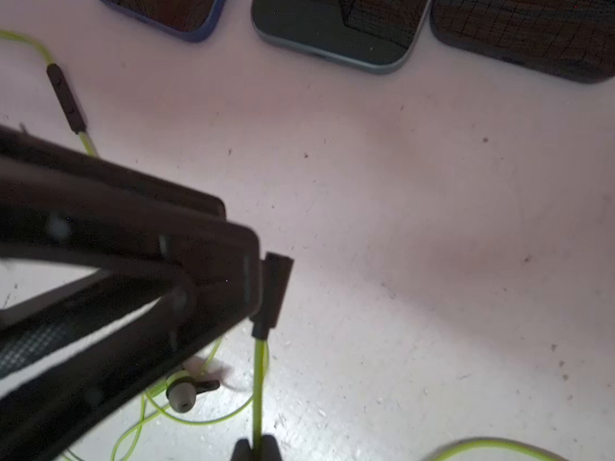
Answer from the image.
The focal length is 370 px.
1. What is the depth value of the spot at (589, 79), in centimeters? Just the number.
15.2
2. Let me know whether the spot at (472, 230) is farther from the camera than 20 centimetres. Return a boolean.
false
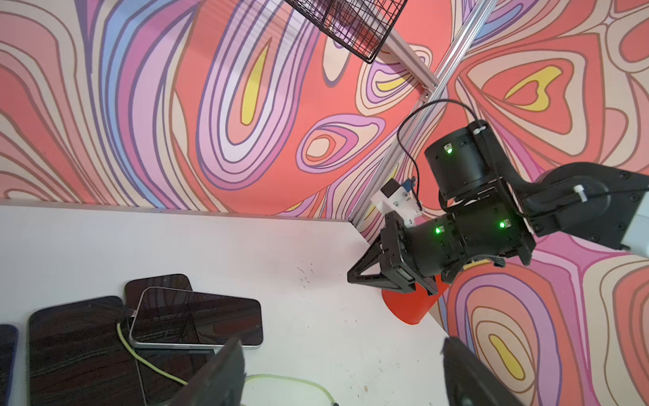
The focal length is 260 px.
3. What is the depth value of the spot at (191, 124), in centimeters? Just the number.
47.3
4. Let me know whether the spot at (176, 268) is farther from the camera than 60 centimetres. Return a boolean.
false
